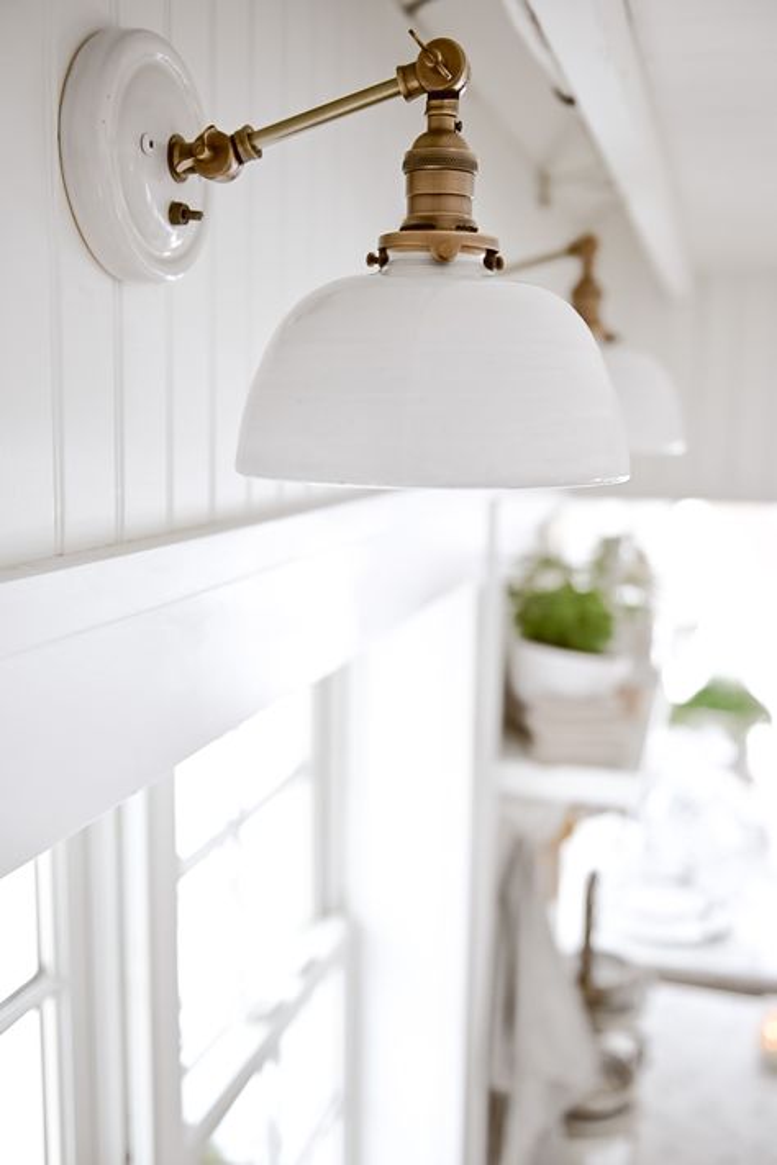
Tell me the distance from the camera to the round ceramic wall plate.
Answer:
0.9 m
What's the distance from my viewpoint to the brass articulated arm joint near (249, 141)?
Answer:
0.9 m
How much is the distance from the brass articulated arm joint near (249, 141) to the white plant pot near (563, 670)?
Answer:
1.4 m
